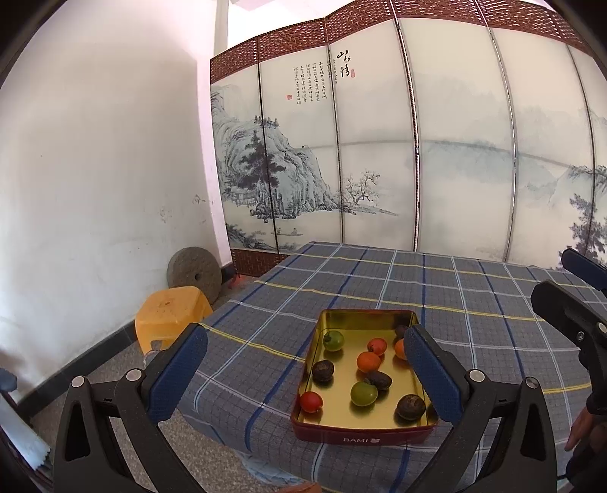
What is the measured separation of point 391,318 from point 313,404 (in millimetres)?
219

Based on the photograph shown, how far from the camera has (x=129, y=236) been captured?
1.20 m

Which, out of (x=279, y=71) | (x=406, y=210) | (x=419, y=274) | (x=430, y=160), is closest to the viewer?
(x=419, y=274)

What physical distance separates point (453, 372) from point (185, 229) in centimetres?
183.2

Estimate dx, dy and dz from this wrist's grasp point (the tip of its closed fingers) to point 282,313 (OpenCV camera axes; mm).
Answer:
(-47, 91, 374)

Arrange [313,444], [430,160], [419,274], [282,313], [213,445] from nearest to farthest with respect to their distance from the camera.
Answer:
[313,444], [282,313], [419,274], [213,445], [430,160]

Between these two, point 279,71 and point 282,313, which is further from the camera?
point 279,71

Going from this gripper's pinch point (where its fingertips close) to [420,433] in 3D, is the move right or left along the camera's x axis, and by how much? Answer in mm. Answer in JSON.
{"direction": "right", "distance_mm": 132}

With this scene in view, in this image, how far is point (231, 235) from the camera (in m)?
1.85

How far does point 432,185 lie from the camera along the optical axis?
0.90 m

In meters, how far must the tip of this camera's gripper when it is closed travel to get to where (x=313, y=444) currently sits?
0.22

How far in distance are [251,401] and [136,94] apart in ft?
5.95

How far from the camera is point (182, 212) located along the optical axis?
61.44 inches

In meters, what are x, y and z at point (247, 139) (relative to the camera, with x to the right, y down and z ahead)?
(-0.391, -0.811, 1.442)

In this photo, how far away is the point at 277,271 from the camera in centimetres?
70.3

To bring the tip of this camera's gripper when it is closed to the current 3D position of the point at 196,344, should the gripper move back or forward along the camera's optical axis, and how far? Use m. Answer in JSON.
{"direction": "back", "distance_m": 0.038}

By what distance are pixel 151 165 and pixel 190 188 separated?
1.269 ft

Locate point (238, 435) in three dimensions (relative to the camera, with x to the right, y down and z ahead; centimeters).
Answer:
(-9.3, 25.2, 24.8)

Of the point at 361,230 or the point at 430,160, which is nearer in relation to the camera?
the point at 430,160

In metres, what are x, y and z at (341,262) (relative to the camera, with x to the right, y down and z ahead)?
(0.117, 0.018, 0.733)

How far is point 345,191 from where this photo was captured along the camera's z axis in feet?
4.25

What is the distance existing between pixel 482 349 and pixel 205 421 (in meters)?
0.49

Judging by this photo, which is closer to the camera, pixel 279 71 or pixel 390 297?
pixel 390 297

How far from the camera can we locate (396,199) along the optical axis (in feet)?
3.47

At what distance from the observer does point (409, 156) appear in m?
0.92

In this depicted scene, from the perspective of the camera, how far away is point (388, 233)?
1158mm

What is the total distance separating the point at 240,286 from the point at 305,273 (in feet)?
4.45
